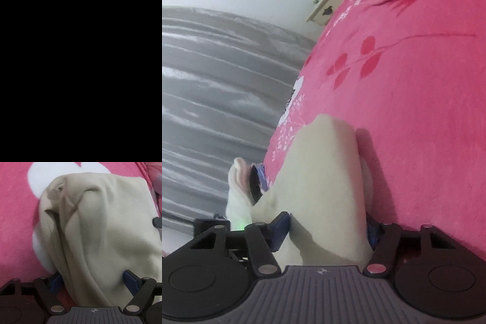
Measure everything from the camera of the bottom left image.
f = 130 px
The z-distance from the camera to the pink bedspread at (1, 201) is 10.2 cm.
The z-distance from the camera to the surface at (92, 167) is 21.3 cm.
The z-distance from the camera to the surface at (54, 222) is 12.4 cm.
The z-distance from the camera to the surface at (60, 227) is 12.4 cm.
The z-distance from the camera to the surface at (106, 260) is 12.8 cm.
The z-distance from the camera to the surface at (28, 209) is 12.3 cm.
